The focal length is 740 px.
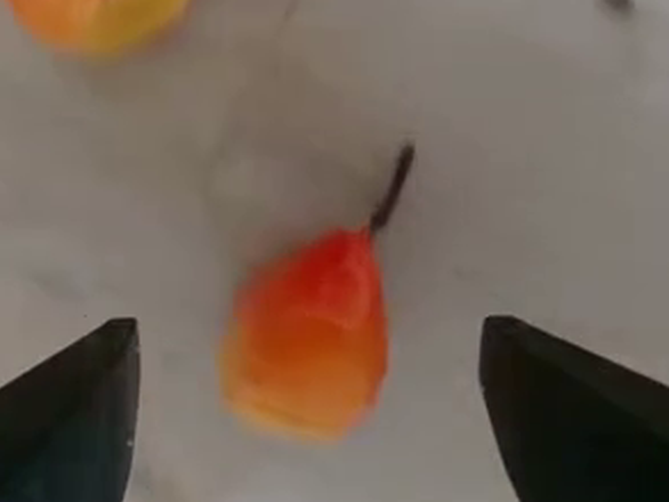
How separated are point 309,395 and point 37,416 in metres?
0.060

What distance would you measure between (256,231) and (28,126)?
0.046m

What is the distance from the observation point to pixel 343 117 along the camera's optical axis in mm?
130

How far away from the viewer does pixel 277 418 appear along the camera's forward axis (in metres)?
0.127

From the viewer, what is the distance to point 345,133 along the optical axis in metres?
0.131

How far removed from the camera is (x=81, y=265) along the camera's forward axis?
0.141 m

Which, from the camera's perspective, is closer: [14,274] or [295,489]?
[14,274]

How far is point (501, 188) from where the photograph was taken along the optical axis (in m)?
0.136

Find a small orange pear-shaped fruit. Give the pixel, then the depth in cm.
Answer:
(309, 329), 12.3 cm

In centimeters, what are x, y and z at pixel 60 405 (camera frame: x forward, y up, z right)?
(7.3, -1.6, -2.8)

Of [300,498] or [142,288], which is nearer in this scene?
[142,288]

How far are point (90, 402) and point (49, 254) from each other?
0.070 meters

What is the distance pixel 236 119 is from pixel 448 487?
91mm

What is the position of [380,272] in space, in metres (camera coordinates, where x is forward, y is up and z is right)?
(0.143, -0.004, 0.008)

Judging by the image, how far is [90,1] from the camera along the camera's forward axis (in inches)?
3.93

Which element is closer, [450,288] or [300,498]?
[450,288]

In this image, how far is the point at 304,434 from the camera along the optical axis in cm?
12.9

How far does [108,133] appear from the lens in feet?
0.426
